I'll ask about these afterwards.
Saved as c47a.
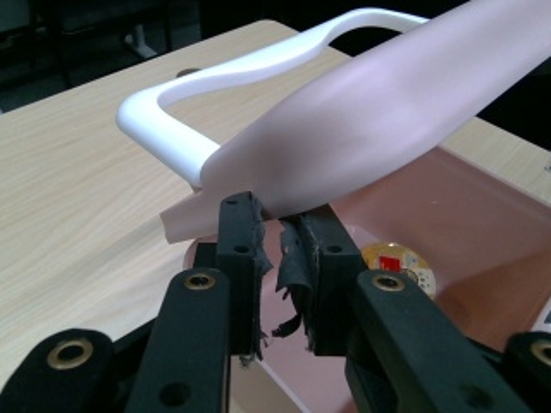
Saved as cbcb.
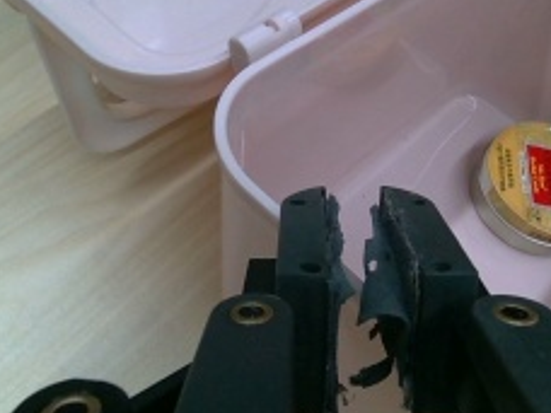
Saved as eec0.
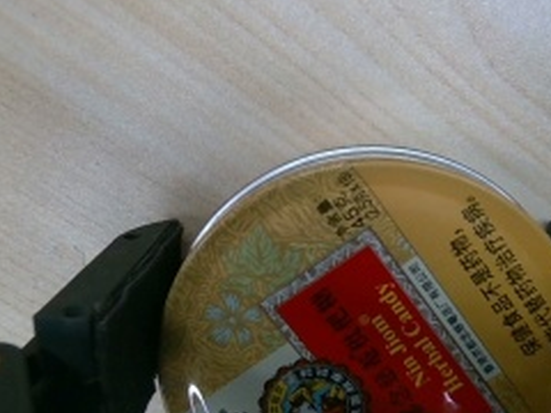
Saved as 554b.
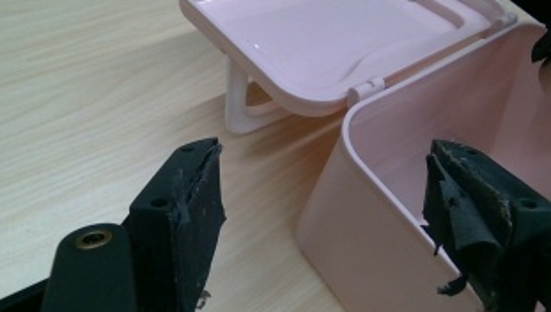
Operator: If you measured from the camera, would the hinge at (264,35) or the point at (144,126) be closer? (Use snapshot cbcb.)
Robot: That's the hinge at (264,35).
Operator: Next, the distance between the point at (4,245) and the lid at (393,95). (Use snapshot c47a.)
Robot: Approximately 389 mm.
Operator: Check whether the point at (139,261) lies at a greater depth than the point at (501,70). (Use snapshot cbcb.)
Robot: no
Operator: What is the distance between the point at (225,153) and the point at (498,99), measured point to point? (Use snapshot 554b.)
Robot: About 234 mm, straight-line.
